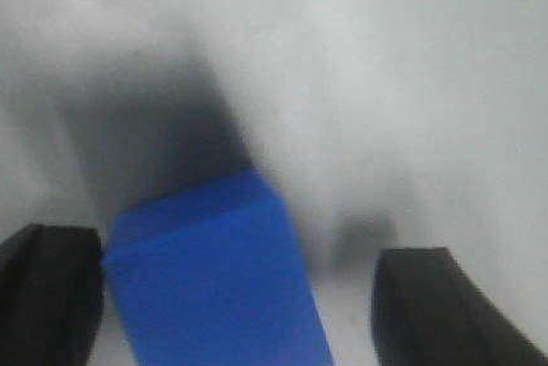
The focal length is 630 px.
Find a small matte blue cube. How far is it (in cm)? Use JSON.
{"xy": [203, 264], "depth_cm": 11.9}
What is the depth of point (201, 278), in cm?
11.9
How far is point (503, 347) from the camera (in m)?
0.090
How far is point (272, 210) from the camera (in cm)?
12.1
